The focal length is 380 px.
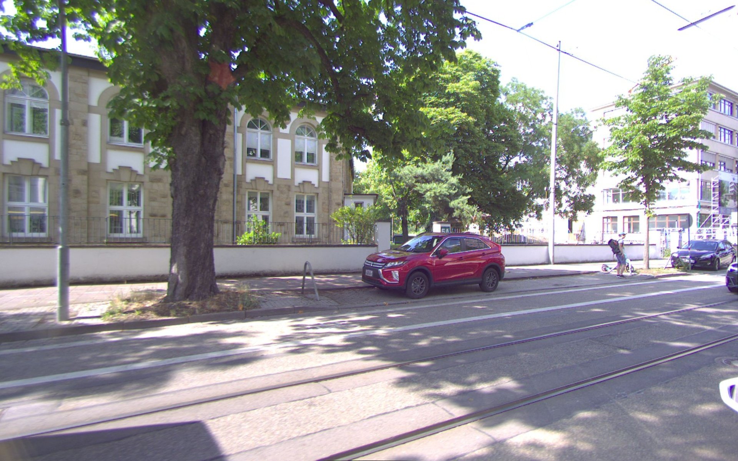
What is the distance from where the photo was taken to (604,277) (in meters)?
14.1

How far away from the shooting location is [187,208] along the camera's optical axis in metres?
7.54

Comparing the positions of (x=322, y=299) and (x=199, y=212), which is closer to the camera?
(x=199, y=212)

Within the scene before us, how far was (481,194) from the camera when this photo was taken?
91.7 ft

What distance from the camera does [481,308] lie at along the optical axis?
8.04 m

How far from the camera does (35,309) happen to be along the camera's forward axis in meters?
7.01

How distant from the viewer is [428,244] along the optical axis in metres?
11.8

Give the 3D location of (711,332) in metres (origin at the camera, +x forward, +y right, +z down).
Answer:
(6.03, 5.41, 1.52)

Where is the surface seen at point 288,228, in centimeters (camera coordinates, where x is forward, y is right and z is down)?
(1916, -422, -22)

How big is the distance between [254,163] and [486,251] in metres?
12.2

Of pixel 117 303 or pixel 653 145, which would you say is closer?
pixel 117 303

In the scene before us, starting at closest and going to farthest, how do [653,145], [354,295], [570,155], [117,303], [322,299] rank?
[117,303]
[322,299]
[354,295]
[653,145]
[570,155]

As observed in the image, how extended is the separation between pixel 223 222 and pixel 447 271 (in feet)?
38.1

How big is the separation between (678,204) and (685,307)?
177ft

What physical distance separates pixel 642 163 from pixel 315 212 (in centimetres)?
1503

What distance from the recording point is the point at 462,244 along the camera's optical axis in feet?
34.7

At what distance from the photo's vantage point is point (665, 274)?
49.2 feet

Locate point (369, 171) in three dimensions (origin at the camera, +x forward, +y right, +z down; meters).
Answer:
(42.29, -0.25, -6.67)

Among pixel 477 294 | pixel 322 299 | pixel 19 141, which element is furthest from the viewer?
pixel 19 141

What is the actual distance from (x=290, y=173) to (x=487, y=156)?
15.3m

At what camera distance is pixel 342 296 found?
9.34 m

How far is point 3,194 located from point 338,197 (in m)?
13.5

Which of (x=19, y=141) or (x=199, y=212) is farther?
(x=19, y=141)
